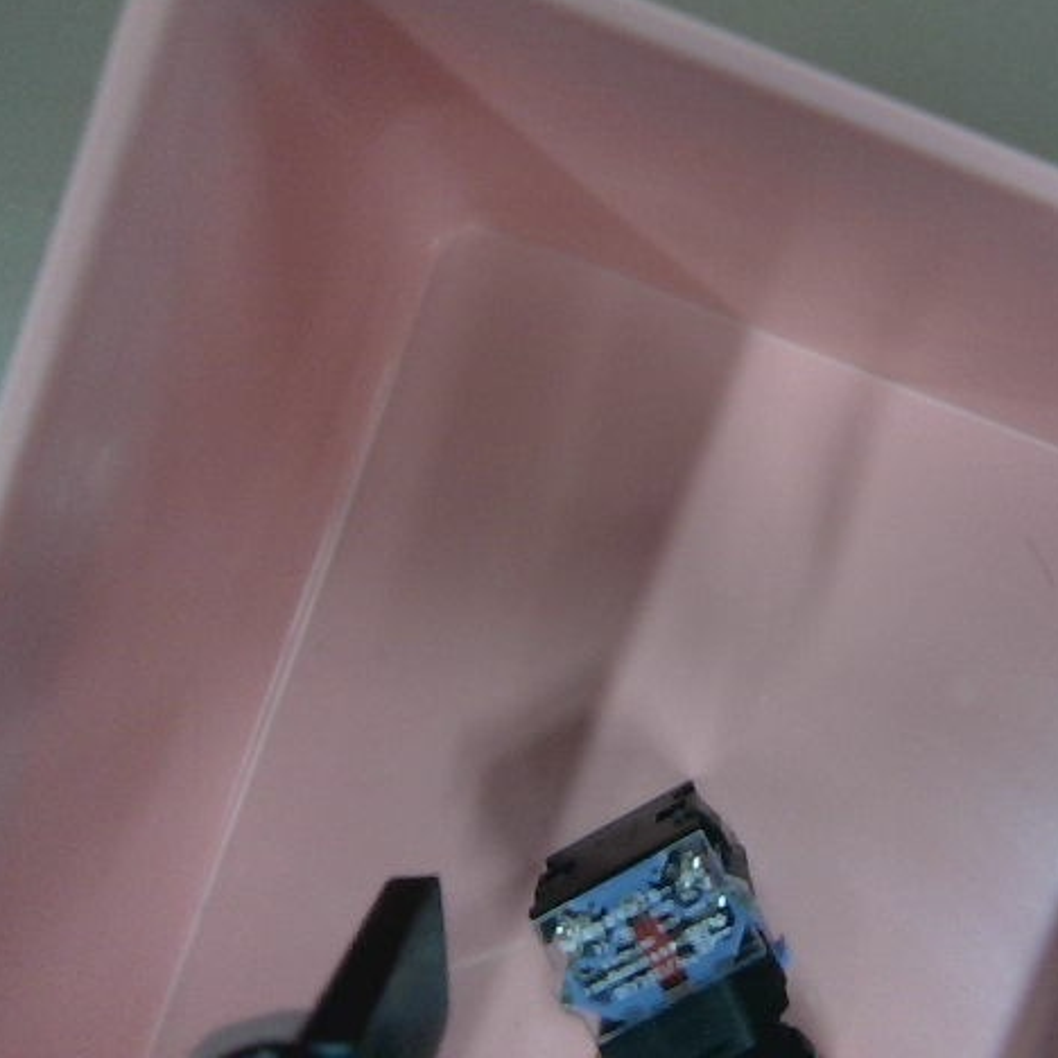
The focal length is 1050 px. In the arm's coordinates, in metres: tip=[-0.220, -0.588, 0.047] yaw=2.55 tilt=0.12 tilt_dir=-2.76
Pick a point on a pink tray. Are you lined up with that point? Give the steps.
Pink tray: pixel (550, 408)
Going straight down, the gripper lands at: (739, 849)
Offset right in the image ≈ -0.031 m
Offset up in the image ≈ 0.079 m
Image right, in the arm's axes = (cos(yaw), sin(yaw)) = (cos(2.55), sin(2.55)) = (-0.830, 0.558)
Image up, in the arm's axes = (-sin(yaw), cos(yaw)) = (-0.558, -0.830)
Move = offset right × image right + offset up × image up = -0.031 × (-0.830, 0.558) + 0.079 × (-0.558, -0.830) = (-0.018, -0.083) m
Target = tip + move = (-0.220, -0.588) + (-0.018, -0.083) = (-0.238, -0.671) m
Length of the move = √((-0.018)² + (-0.083)²) = 0.085 m
Lined up (within 0.02 m)? 0.085 ≥ 0.02, so no
